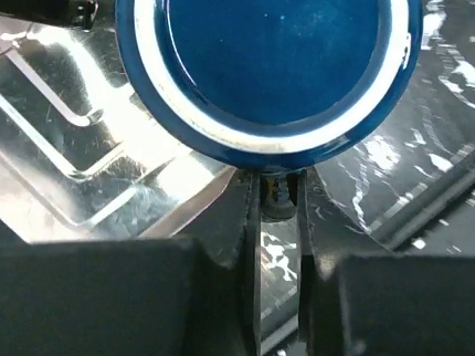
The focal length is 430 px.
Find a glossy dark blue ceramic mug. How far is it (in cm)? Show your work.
Position in the image: (268, 7)
Edges: (116, 13), (421, 13)
Span in pixels = 421 - 116 = 305 px
Physical span ~ 7.7 cm
Distance = focal length * physical span / span in pixels = 430 * 7.7 / 305 = 10.9 cm
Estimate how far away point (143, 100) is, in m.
0.111
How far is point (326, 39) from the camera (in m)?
0.114
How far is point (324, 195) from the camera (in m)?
0.111
